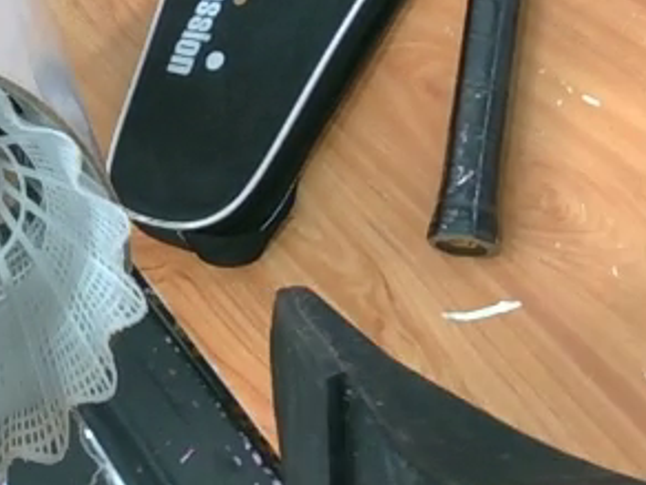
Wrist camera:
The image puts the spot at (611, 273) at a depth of 0.42 m.
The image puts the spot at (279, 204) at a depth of 0.47 m.
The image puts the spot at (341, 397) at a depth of 0.10 m.
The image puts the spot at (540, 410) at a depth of 0.41 m.
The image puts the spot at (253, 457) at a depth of 0.45 m.
